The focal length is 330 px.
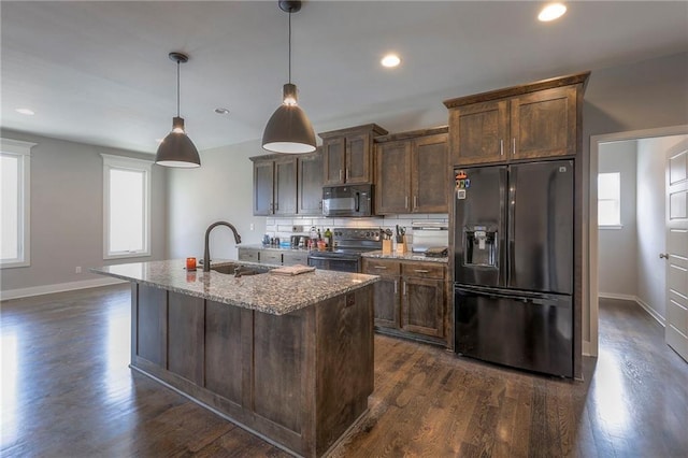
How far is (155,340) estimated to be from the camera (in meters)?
2.60

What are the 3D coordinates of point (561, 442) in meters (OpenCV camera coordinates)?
(1.29, 1.26, 1.93)

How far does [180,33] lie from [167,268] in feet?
6.08

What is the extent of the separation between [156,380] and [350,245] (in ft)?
8.88

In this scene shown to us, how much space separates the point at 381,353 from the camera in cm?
325

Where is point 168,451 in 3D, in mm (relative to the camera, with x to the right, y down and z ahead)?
(-998, 1260, 1851)

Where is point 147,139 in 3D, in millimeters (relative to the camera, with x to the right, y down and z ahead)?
(-3496, -1600, 5809)

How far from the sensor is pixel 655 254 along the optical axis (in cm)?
436

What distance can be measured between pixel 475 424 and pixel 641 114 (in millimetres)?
3064

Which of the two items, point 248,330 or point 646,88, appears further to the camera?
point 646,88

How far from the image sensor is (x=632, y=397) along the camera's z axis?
2.39 metres

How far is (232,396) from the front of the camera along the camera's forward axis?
2107 mm

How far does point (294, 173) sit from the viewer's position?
192 inches

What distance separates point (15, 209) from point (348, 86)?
5.85 m

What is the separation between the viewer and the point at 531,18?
7.66 ft

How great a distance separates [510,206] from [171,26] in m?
3.08

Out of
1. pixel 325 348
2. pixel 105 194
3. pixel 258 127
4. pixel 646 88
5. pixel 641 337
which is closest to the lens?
pixel 325 348

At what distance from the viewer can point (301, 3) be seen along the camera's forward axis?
85.1 inches

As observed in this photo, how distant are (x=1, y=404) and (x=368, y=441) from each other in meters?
2.57

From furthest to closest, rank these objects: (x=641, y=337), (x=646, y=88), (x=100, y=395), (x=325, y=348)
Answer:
(x=641, y=337) → (x=646, y=88) → (x=100, y=395) → (x=325, y=348)

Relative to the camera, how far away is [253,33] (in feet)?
8.30

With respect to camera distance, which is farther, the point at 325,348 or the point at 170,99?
the point at 170,99
